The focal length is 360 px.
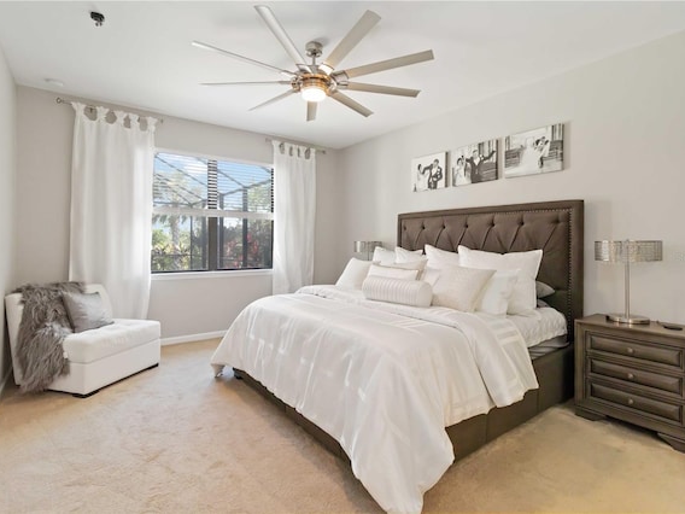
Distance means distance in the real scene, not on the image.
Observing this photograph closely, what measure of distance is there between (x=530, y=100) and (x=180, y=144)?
3705 millimetres

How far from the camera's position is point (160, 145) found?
4.07 m

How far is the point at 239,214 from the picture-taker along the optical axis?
15.4ft

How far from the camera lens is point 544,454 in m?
2.09

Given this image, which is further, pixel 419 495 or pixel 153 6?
pixel 153 6

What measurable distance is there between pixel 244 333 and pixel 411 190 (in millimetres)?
2629

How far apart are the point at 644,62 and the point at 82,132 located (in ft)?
15.9

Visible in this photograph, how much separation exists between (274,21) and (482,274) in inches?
81.6

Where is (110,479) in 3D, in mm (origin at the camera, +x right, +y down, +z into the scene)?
(-1166, 1116, 1777)

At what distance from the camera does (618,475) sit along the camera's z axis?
6.26 ft

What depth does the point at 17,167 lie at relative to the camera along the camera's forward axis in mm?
3295

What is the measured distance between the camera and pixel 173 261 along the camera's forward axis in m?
4.27

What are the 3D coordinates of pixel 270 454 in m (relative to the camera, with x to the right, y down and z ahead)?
(-0.41, 1.12, 2.03)

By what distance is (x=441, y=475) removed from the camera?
171 cm

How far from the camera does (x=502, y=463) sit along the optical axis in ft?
6.49

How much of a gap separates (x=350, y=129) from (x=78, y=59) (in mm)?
2811

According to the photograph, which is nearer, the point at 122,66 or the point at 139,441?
the point at 139,441

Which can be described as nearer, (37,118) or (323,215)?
(37,118)

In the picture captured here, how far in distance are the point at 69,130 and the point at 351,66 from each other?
2.90m

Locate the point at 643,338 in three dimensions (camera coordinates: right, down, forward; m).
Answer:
(1.86, 0.51, 2.29)

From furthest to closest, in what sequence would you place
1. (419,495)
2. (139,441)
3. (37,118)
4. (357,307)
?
(37,118)
(357,307)
(139,441)
(419,495)

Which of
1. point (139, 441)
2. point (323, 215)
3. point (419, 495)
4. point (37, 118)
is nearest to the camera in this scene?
point (419, 495)

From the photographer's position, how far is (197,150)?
14.1 ft
